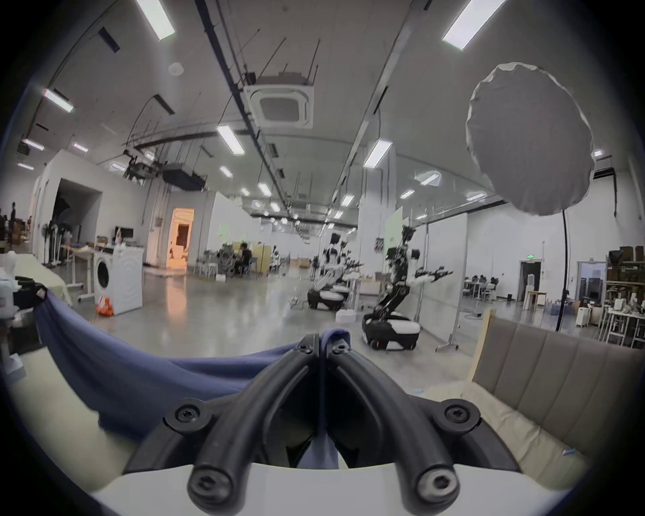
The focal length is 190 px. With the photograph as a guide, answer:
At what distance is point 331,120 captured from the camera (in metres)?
4.954

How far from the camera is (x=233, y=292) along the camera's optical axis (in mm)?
4262

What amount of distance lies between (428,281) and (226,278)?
5974mm

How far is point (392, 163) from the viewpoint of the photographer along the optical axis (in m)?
6.006

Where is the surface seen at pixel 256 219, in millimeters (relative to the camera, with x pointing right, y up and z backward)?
(-2841, 1689, -7869)

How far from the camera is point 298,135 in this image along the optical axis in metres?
5.870

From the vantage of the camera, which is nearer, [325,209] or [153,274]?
[153,274]

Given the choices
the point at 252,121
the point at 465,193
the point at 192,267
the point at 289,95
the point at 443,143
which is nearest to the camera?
the point at 289,95

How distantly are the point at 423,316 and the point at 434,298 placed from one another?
431 mm

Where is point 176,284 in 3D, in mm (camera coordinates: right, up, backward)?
(-3633, -634, -3845)

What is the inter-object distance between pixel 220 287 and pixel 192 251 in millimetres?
2854

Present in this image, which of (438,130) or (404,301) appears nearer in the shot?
(404,301)

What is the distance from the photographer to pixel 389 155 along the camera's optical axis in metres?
5.973

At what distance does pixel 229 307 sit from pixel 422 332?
3294 mm

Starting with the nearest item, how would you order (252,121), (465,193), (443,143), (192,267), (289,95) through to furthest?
(289,95) → (252,121) → (443,143) → (192,267) → (465,193)

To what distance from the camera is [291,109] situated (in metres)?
2.405

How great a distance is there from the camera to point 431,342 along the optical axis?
2263mm

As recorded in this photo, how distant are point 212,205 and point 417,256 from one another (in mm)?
6980

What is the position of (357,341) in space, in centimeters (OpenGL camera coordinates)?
(45.3, -107.5, -229.9)

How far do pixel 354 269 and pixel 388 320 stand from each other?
1.944m

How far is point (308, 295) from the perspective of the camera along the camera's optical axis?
3.739m

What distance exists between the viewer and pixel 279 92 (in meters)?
2.029

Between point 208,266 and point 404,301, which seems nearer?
point 404,301
